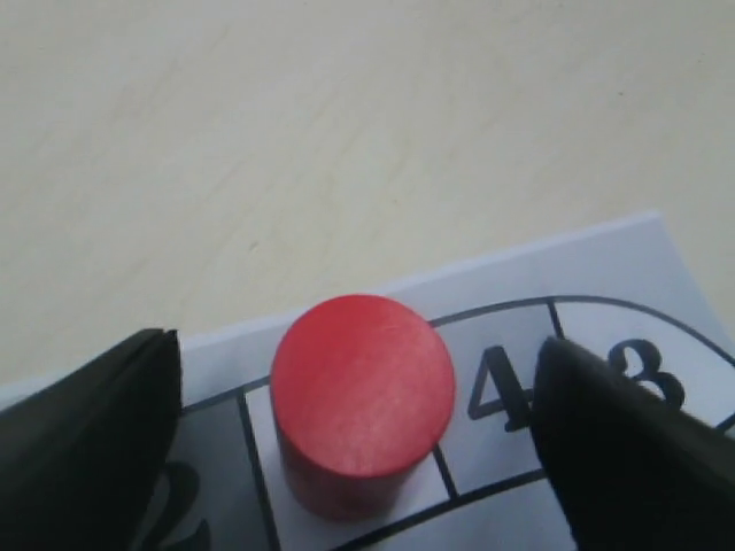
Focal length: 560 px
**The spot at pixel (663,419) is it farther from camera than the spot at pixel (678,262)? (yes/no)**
No

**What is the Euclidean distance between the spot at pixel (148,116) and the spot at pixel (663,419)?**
17.8 centimetres

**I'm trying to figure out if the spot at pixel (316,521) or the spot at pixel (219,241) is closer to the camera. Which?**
The spot at pixel (316,521)

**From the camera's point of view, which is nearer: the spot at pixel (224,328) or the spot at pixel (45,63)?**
The spot at pixel (224,328)

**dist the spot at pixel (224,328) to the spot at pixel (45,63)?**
12.8 centimetres

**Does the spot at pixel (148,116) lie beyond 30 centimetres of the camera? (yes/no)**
No

